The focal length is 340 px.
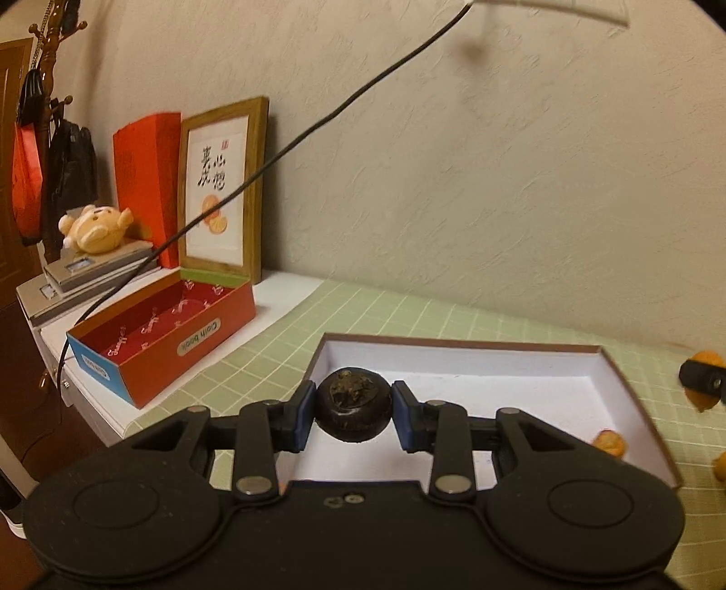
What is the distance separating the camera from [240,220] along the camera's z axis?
0.585 m

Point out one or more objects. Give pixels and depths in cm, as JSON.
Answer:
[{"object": "dark fruit", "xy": [353, 408], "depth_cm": 13.2}, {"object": "white tray", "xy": [522, 386], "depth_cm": 33.7}]

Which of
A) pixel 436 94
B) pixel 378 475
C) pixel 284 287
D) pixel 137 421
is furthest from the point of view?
pixel 284 287

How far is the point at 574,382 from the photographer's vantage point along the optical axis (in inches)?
13.06

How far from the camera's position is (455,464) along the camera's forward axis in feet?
0.221

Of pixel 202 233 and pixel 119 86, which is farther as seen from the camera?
pixel 119 86

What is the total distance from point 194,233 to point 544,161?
669 millimetres

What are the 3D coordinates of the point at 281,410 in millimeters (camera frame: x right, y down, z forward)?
(-25, 35, 110)

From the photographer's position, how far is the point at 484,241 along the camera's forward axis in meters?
0.481

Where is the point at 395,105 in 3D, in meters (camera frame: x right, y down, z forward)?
(0.060, -0.309, 0.450)

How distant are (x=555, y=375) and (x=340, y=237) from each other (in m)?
0.413

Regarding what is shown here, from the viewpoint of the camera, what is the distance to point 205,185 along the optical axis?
2.006 feet

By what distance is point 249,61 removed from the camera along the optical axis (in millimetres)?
512

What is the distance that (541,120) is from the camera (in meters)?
0.366

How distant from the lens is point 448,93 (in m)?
0.408

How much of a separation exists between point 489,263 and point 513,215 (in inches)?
3.29

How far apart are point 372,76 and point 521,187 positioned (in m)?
0.285

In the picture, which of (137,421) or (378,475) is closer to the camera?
(378,475)
